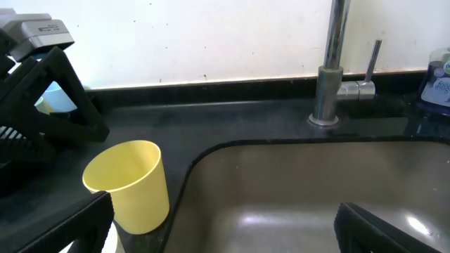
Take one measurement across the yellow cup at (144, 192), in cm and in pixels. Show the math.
Actual size ≈ 9.6 cm
Opposite edges: (107, 149), (165, 216)
Size in pixels = √((165 − 107)² + (216 − 149)²) = 89 px
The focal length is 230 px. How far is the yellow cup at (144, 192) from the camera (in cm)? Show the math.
Distance from the camera = focal length × actual size ÷ size in pixels = 230 × 9.6 ÷ 89 = 24.8 cm
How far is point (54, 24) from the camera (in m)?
0.22
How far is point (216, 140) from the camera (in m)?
0.37
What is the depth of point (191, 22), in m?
0.44
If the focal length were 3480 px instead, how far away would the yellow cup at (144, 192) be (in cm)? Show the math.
Distance from the camera = focal length × actual size ÷ size in pixels = 3480 × 9.6 ÷ 89 = 375.4 cm
